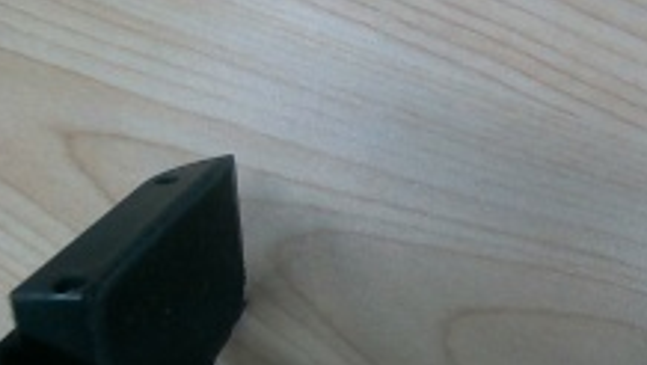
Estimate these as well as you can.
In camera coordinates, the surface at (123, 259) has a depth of 7 centimeters.
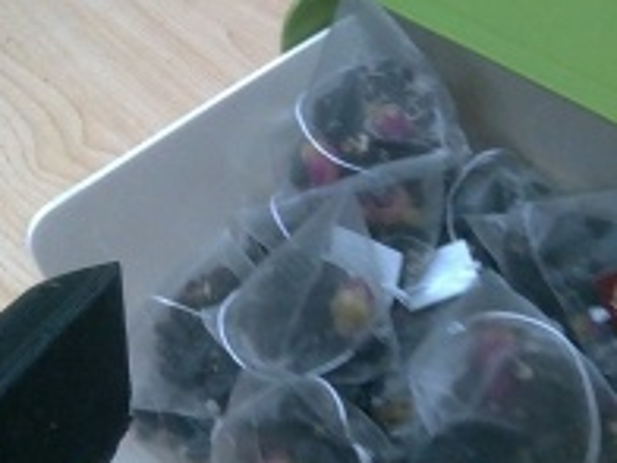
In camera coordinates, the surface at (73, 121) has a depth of 37 centimeters.
